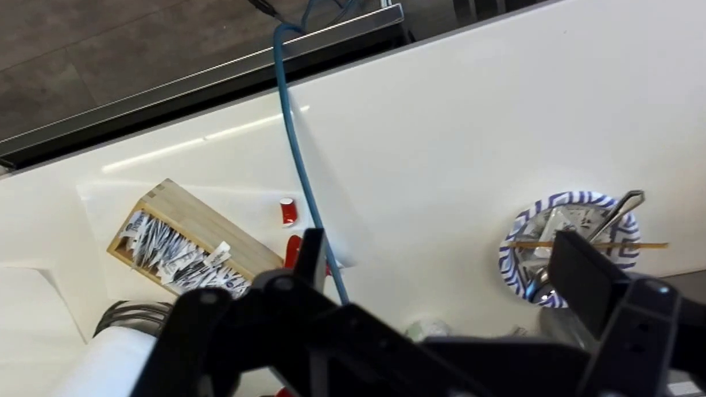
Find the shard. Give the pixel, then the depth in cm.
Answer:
(288,211), 50.8 cm

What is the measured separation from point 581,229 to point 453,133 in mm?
176

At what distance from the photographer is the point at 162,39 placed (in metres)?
1.309

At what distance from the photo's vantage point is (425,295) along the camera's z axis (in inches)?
21.59

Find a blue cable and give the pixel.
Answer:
(297, 148)

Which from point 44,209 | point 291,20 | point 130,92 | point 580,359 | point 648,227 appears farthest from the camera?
point 130,92

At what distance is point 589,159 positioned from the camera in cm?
45.1

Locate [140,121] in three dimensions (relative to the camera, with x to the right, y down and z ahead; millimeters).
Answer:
(-274, -99, 548)

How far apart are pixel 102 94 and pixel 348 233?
127.5cm

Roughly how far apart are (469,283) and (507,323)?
84 millimetres

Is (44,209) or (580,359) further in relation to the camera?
(44,209)

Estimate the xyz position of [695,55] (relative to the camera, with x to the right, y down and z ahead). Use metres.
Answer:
(0.325, -0.135, 0.398)

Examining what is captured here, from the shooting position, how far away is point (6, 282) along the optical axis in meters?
0.603

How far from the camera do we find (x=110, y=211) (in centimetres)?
53.4

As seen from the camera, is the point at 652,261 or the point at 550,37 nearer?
the point at 550,37

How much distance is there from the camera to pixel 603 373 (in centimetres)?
7.4

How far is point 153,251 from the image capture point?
0.473m

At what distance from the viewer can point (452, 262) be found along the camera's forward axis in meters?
0.523

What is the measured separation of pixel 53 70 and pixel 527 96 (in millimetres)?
1534
